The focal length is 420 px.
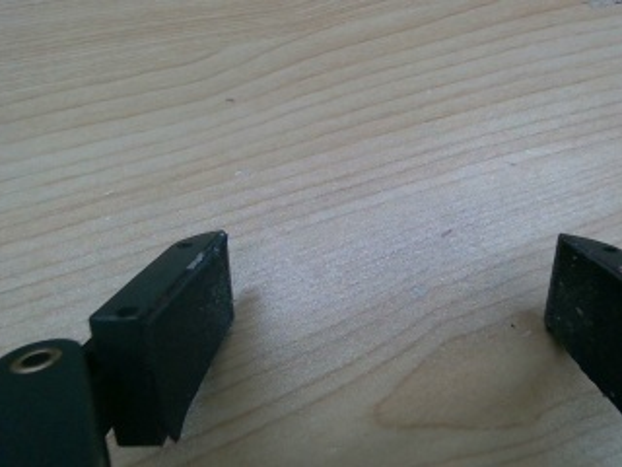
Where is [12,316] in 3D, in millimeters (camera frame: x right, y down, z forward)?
(-77, 21, 117)

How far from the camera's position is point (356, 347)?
10.6cm

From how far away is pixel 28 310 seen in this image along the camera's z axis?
0.117 m

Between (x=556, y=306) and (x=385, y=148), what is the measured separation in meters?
0.069

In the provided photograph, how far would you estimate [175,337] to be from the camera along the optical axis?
7.1 cm

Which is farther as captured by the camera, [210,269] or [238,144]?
[238,144]

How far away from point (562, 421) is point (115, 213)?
131 millimetres

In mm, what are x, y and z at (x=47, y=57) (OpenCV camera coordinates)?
(-94, -63, 160)

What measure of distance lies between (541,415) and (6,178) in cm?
16.4

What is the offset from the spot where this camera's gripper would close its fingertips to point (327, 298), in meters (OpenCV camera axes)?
(-0.016, 0.010, 0.000)

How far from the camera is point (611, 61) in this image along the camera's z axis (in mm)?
142

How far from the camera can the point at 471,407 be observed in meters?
0.097

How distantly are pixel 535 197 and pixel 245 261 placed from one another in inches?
3.40

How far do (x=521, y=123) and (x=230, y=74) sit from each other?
0.100 m

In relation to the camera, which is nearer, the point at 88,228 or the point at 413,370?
the point at 413,370

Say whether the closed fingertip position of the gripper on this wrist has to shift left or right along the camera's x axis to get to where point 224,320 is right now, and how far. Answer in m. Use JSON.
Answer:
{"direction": "left", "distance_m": 0.039}

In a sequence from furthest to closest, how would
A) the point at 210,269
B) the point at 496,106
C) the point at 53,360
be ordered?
the point at 496,106, the point at 210,269, the point at 53,360

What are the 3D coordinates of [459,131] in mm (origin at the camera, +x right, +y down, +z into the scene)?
(48, -33, 132)

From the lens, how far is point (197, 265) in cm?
7.9

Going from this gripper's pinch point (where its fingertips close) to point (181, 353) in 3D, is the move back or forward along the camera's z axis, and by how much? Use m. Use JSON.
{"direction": "back", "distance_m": 0.039}

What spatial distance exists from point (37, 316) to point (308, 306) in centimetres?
7.0

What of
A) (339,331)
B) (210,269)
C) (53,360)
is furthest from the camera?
(339,331)

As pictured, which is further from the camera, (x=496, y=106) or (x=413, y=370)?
(x=496, y=106)

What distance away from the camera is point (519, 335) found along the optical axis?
0.103 meters

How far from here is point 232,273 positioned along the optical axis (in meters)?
0.117

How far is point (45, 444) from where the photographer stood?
0.050 meters

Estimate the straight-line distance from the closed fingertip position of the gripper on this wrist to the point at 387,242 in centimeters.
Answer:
0.8
